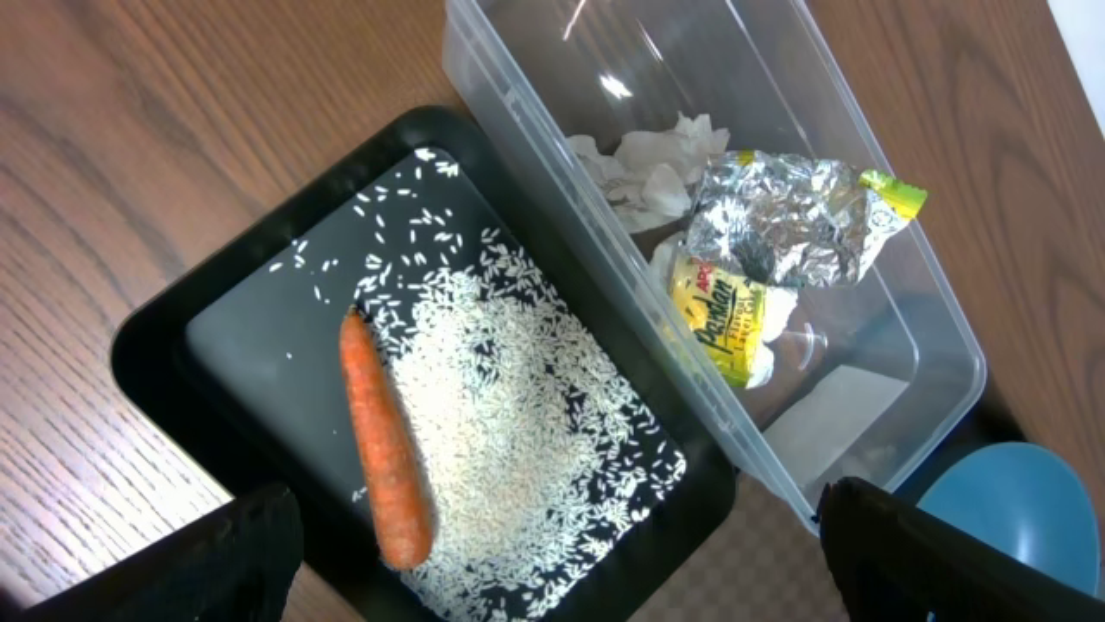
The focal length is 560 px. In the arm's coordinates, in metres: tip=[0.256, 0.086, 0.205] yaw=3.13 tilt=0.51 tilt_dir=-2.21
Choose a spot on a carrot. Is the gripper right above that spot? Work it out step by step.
Carrot: at (385, 448)
Going straight down, the gripper lands at: (427, 356)
Offset right in the picture ~ -0.022 m
Offset up in the picture ~ -0.042 m
Picture right, in the arm's axes = (cos(yaw), sin(yaw)) = (cos(3.13), sin(3.13)) = (-1.000, 0.012)
Picture up, in the arm's axes = (-sin(yaw), cos(yaw)) = (-0.012, -1.000)
Move = offset right * picture right + offset up * picture up = -0.022 * (-1.000, 0.012) + (-0.042) * (-0.012, -1.000) = (0.023, 0.042) m
Goal = tip + move = (0.256, 0.086) + (0.023, 0.042) = (0.279, 0.128) m
Distance to move = sqrt(0.023**2 + 0.042**2) = 0.048 m
Lined up (within 0.02 m)? 0.048 >= 0.02, so no
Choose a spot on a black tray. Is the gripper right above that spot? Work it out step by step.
Black tray: at (239, 432)
Going straight down, the gripper lands at: (427, 356)
Offset right in the picture ~ -0.091 m
Offset up in the picture ~ -0.036 m
Picture right, in the arm's axes = (cos(yaw), sin(yaw)) = (cos(3.13), sin(3.13)) = (-1.000, 0.012)
Picture up, in the arm's axes = (-sin(yaw), cos(yaw)) = (-0.012, -1.000)
Move = offset right * picture right + offset up * picture up = -0.091 * (-1.000, 0.012) + (-0.036) * (-0.012, -1.000) = (0.091, 0.035) m
Goal = tip + move = (0.256, 0.086) + (0.091, 0.035) = (0.347, 0.121) m
Distance to move = sqrt(0.091**2 + 0.035**2) = 0.097 m
Lined up (within 0.02 m)? 0.097 >= 0.02, so no
